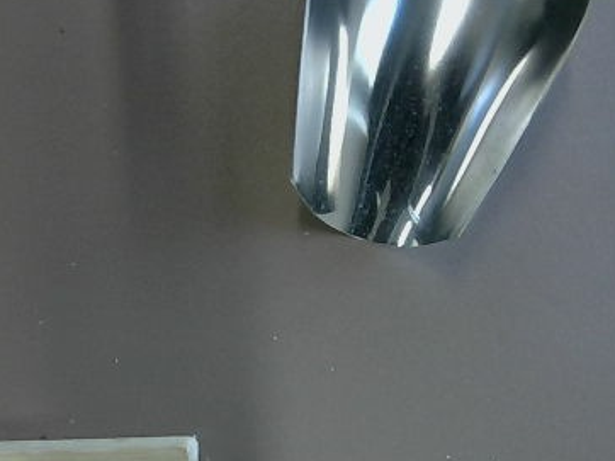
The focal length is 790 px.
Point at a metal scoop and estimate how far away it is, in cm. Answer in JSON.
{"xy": [445, 55], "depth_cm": 28.9}
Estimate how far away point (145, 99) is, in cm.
32.6
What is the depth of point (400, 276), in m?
0.319
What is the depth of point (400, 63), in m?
0.292
